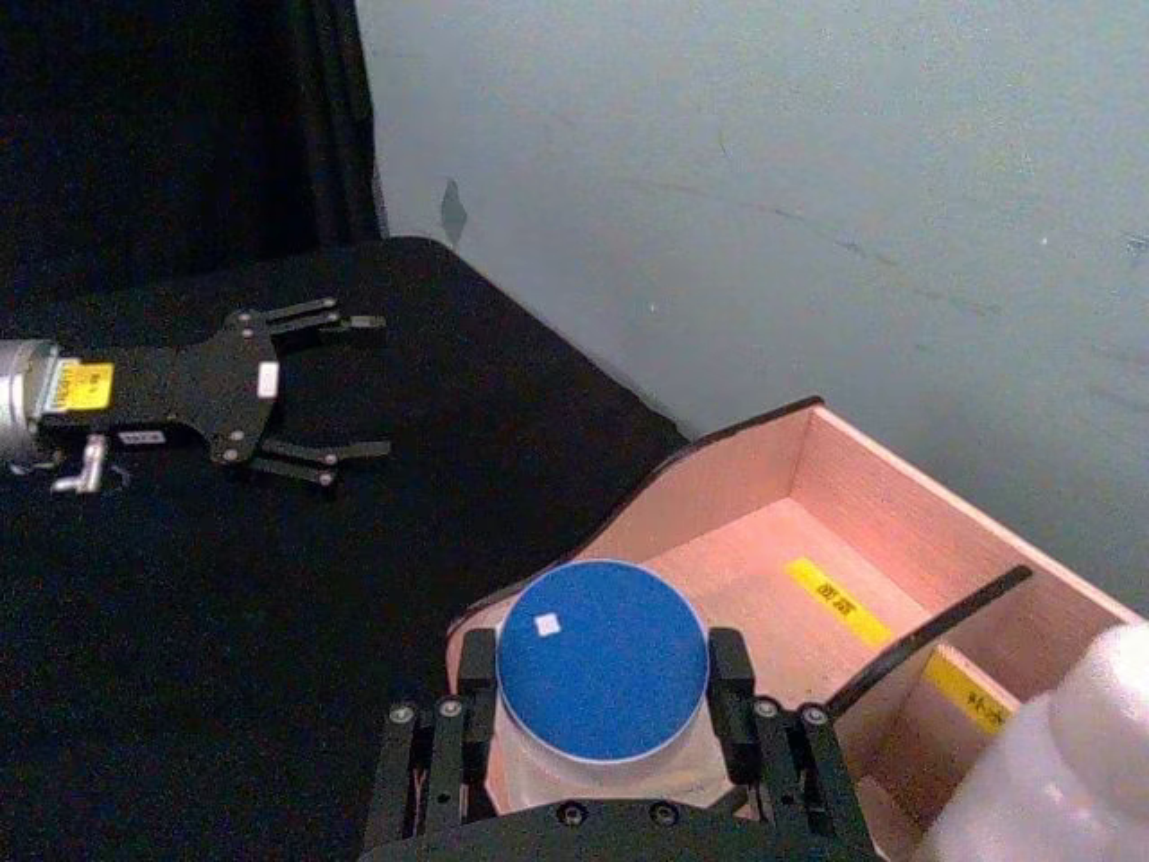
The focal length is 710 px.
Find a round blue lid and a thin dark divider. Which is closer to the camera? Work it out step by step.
Round blue lid: at (600, 663), depth ≈ 15.1 cm
Thin dark divider: at (939, 622), depth ≈ 22.9 cm
Depths: 15.1 < 22.9
Closer to the camera: round blue lid
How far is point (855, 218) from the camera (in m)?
0.358
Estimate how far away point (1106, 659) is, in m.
0.149
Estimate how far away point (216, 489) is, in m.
0.471
